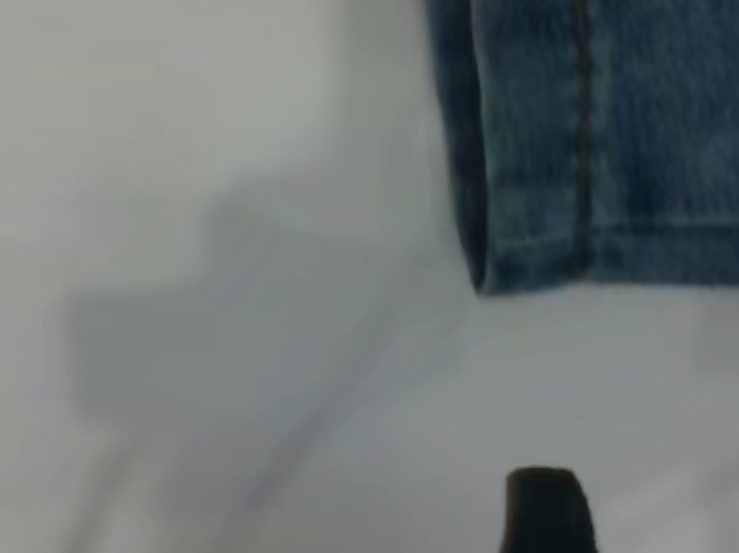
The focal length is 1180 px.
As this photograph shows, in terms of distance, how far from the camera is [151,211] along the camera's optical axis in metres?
0.203

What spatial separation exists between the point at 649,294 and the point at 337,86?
0.066 m

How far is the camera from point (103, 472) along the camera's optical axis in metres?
0.213

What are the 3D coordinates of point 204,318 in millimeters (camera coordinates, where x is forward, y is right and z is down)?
(208, -29, 7)

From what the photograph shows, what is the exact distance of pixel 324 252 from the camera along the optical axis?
0.676 ft

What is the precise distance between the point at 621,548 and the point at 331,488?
57 millimetres

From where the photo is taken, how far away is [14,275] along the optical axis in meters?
0.204

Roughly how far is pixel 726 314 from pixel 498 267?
4.4cm

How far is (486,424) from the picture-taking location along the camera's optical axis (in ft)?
0.708

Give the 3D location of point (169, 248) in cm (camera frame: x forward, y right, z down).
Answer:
(20.4, -3.4, -0.5)

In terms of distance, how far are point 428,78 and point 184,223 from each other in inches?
1.89

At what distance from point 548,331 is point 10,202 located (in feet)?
0.311

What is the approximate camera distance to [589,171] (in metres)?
0.193

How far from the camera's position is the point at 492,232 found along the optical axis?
19.8 centimetres

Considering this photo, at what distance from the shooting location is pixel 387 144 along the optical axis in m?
0.201

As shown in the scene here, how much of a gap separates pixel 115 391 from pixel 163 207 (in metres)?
0.034

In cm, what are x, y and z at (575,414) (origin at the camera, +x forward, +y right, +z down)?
(21.6, 3.8, 2.5)

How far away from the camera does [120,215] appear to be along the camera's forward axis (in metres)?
0.202
